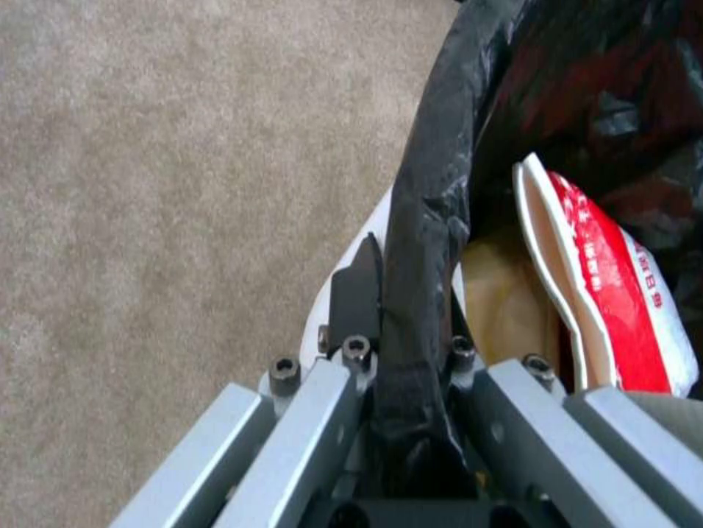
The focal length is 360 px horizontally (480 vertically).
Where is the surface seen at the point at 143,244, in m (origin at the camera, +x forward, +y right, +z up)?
(0.410, -0.239, 0.017)

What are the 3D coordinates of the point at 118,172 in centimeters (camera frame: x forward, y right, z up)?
(42.4, -27.9, 8.2)

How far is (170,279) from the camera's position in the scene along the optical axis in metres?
0.41

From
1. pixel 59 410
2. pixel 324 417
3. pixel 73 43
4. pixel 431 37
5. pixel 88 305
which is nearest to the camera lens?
pixel 324 417

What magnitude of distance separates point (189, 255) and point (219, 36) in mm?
275

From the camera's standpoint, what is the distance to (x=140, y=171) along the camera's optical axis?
434mm

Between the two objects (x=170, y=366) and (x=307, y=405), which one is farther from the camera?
(x=170, y=366)

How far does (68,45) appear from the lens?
44.8 centimetres

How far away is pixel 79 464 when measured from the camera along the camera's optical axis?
1.088 feet

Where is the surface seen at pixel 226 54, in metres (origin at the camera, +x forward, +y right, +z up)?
(0.534, -0.188, 0.236)

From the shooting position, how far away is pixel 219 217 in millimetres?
453

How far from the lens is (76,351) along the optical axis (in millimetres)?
357

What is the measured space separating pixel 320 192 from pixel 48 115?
33.2 centimetres

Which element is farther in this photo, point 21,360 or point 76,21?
point 76,21

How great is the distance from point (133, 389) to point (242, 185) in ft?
0.73

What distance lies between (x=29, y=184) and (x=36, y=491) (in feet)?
0.78

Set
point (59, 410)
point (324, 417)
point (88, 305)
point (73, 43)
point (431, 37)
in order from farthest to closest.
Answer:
point (431, 37) > point (73, 43) > point (88, 305) > point (59, 410) > point (324, 417)

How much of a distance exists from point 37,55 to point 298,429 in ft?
1.82

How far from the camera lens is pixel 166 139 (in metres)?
0.46

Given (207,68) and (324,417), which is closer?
(324,417)

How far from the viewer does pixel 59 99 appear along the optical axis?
0.42 m

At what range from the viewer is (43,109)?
41.3 centimetres

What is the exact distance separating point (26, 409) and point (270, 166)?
0.33 m
